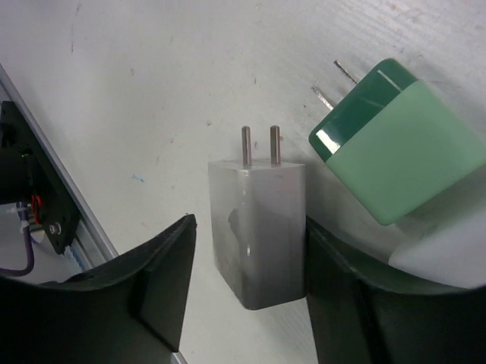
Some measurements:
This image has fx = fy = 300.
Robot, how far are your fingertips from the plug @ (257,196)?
1.4 inches.
